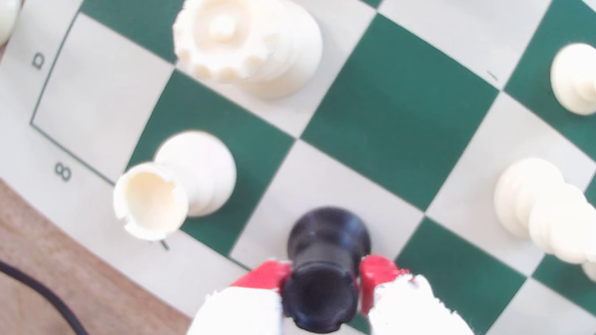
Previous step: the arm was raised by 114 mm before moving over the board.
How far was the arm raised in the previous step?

The arm was raised by 114 mm.

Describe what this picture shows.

A gripper with red and white fingers grasps a black chess piece above a green and white board with several white pieces on it.

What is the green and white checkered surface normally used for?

Playing chess

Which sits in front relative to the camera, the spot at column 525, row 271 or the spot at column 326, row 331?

spot at column 326, row 331

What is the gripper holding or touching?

A black chess piece

